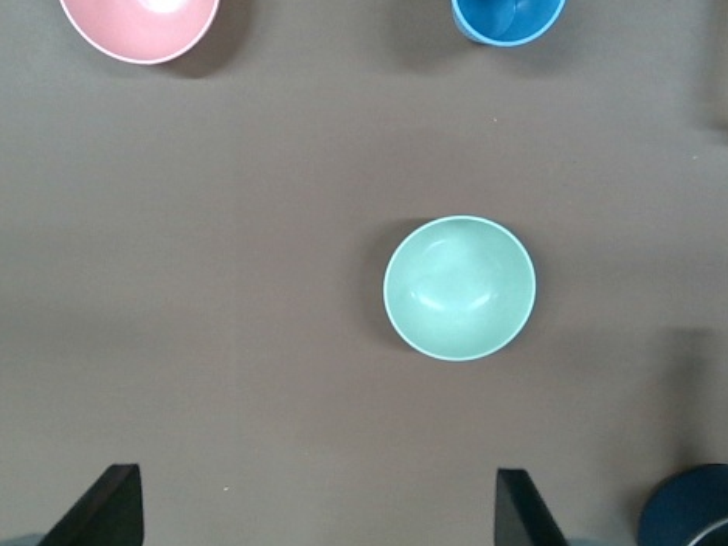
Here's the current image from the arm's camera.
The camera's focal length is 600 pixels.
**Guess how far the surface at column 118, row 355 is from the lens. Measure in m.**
It's 0.620 m away.

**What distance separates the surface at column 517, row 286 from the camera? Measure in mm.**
Somewhere near 551 mm.

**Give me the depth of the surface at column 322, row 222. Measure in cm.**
57.8 cm or so.

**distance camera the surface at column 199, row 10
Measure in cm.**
51.1 cm or so.

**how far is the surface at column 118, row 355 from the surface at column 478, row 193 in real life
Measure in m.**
roughly 0.399 m

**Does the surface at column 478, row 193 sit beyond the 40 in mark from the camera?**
no

